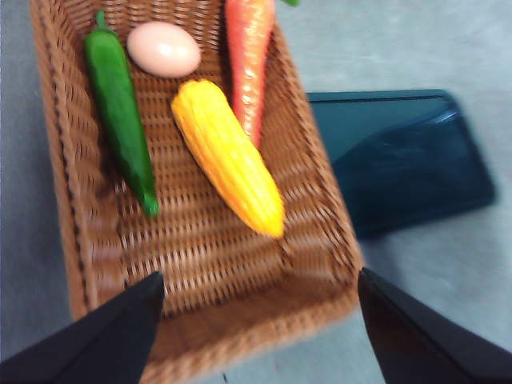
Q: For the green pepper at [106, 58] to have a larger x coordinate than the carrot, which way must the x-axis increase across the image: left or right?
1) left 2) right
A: 1
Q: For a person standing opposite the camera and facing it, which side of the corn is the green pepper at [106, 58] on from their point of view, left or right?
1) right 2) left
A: 1
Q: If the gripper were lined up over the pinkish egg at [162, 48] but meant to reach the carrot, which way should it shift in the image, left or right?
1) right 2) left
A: 1
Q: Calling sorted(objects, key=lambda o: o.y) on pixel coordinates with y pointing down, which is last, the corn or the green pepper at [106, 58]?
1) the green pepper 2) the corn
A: 2
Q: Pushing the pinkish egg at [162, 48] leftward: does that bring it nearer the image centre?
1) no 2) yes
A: 1
